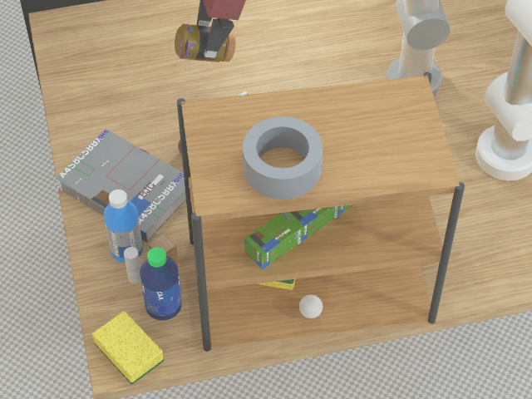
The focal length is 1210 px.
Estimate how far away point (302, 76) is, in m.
2.381
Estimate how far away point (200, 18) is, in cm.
217.2
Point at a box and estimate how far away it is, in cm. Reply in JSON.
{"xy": [287, 233], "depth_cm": 187.0}
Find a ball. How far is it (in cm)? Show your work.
Position in the image: (311, 306)
Edge pixels: (299, 306), (322, 306)
Size in the image = 322 - 299 = 23 px
Real size ≈ 3.7 cm
Depth = focal length × real size / size in the image = 1210 × 3.7 / 23 = 194.7 cm
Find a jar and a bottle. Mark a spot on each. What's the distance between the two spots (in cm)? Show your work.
Jar: at (197, 44), depth ≈ 213.5 cm
Bottle: at (122, 225), depth ≈ 203.3 cm
Difference across the image ≈ 34.0 cm
Depth difference = 213.5 - 203.3 = 10.2 cm
Distance = √(difference across the image² + depth difference²) = √(34.0² + 10.2²) = 35.5 cm
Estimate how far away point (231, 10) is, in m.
2.081
